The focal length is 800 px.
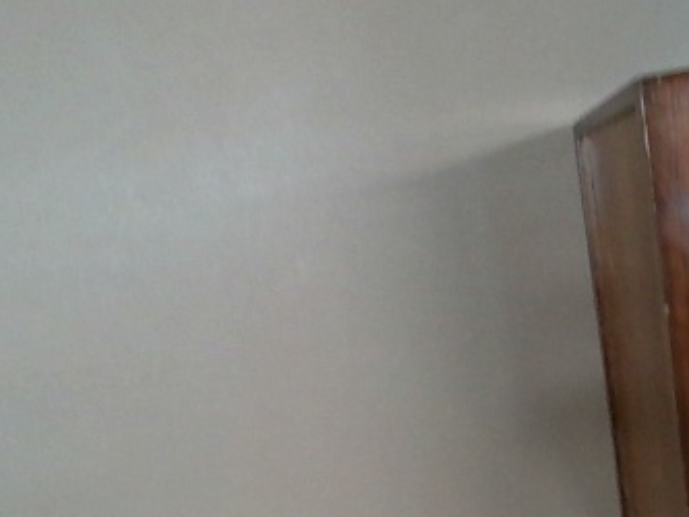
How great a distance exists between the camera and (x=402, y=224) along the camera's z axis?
60.9 centimetres

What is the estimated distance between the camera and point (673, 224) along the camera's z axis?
0.380m

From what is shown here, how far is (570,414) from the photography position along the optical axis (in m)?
0.599

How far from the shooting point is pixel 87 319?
25.51 inches

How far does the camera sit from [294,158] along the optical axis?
618 millimetres

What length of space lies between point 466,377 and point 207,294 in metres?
0.210

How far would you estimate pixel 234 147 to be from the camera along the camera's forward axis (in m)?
0.624

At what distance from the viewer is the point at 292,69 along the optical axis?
0.614 meters

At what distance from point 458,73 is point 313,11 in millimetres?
116

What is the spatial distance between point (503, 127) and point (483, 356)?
0.565 ft

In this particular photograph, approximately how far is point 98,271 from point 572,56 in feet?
1.295

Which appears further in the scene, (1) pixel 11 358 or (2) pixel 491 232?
(1) pixel 11 358

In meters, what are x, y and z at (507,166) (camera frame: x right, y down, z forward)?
(0.121, -0.068, 0.596)

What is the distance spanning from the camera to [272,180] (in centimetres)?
62.1

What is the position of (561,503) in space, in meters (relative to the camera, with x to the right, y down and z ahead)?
(0.170, 0.192, 0.603)

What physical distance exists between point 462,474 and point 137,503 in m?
0.265

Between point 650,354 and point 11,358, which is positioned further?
point 11,358

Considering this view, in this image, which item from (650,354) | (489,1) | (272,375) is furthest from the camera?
(272,375)

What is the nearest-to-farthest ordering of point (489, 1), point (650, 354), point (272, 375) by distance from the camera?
point (650, 354) → point (489, 1) → point (272, 375)

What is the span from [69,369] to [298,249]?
0.691ft

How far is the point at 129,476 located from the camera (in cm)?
65.1

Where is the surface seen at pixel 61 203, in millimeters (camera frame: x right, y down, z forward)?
(-219, -41, 645)

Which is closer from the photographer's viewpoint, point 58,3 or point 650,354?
point 650,354
